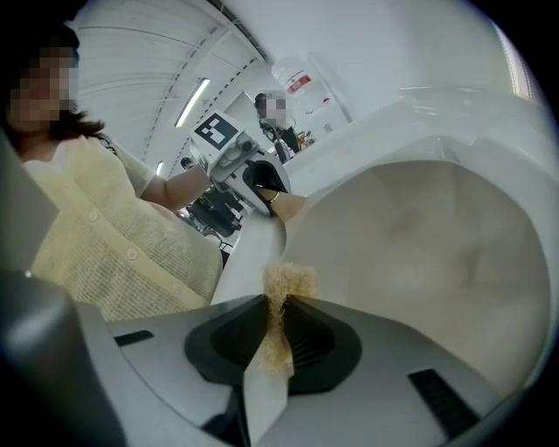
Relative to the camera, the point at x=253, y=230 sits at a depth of 0.222 m.
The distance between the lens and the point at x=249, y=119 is 2.559 m.
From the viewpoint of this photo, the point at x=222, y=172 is 0.197 m away.
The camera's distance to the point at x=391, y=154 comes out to 0.146 m.
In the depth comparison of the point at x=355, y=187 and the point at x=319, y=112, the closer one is the point at x=355, y=187.
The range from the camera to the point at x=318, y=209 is 0.184 m.
